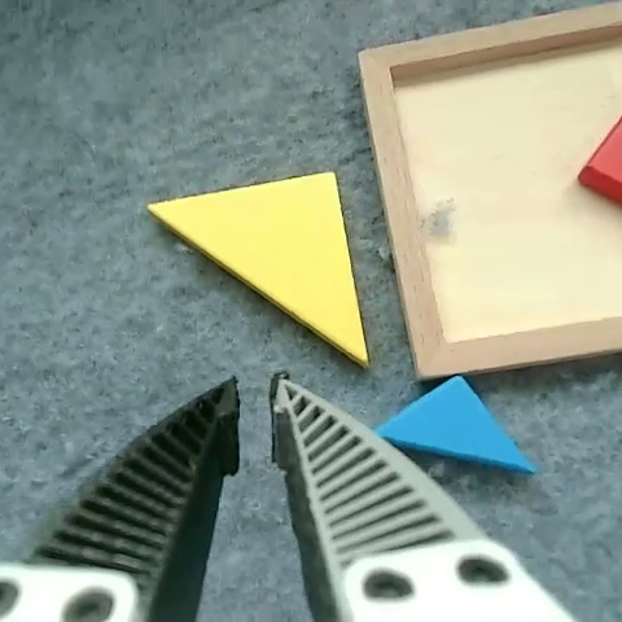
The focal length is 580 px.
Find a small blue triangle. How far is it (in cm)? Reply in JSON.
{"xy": [447, 421], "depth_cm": 17.1}
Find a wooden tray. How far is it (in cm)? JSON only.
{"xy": [525, 271], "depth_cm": 18.7}
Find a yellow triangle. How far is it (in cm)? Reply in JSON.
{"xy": [275, 233], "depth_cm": 19.7}
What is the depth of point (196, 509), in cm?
9.9
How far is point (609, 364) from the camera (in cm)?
17.6
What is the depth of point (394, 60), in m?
0.208
